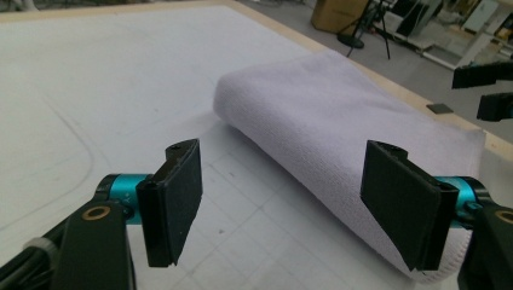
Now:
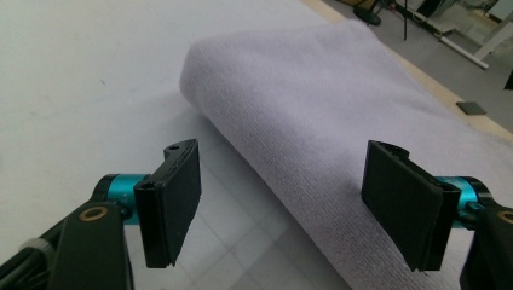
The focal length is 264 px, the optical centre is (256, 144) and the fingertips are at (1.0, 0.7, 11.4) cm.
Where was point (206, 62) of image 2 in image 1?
[231, 87]
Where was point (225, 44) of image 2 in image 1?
[242, 75]
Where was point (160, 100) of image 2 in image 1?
[197, 119]
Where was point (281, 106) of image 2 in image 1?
[283, 110]
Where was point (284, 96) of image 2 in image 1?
[285, 104]
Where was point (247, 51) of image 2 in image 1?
[256, 78]
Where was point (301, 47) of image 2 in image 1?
[292, 72]
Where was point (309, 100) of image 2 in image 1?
[301, 106]
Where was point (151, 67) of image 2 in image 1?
[186, 97]
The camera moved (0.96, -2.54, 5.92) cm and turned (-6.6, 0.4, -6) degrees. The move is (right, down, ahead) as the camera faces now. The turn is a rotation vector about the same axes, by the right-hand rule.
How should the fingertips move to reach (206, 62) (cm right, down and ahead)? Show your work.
In image 1: (231, 87)
Lens distortion: small
Without the rotation = (231, 87) rotated by (6.6, -0.4, 6) degrees = (236, 52)
Shift in x = 236 − 206 = 30 px
Pixels from centre = 236 − 256 = -20 px
Depth = (focal length × move right − pixels from centre × move ahead) / shift = (264 × 0.96 − (-20) × 5.92) / 30 = (253.44 − (-118.4)) / 30 = 371.84 / 30 = 12.4 cm
Right of the camera = (x − centre x) × depth / focal length = (206 − 256) × 12.4 / 264 = -2.3 cm
Down from the camera = (y − centre y) × depth / focal length = (62 − 144) × 12.4 / 264 = -3.9 cm
Offset = (right, down, depth) − fingertips = (-2.3, -3.9, 12.4) − (1.0, 0.7, 11.4) = (-3.3, -4.6, 1.0) cm
If I closed now, would that point be between the fingertips? no
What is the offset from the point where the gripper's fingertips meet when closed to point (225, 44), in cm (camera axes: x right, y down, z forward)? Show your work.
In image 1: (242, 75)
Lens distortion: small
Without the rotation = (242, 75) rotated by (6.6, -0.4, 6) degrees = (249, 40)
Shift in x = 249 − 225 = 24 px
Pixels from centre = 249 − 256 = -7 px
Depth = (focal length × move right − pixels from centre × move ahead) / shift = (264 × 0.96 − (-7) × 5.92) / 24 = (253.44 − (-41.44)) / 24 = 294.88 / 24 = 12.3 cm
Right of the camera = (x − centre x) × depth / focal length = (225 − 256) × 12.3 / 264 = -1.4 cm
Down from the camera = (y − centre y) × depth / focal length = (44 − 144) × 12.3 / 264 = -4.7 cm
Offset = (right, down, depth) − fingertips = (-1.4, -4.7, 12.3) − (1.0, 0.7, 11.4) = (-2.4, -5.4, 0.9) cm
If I closed now, would that point be between the fingertips? no
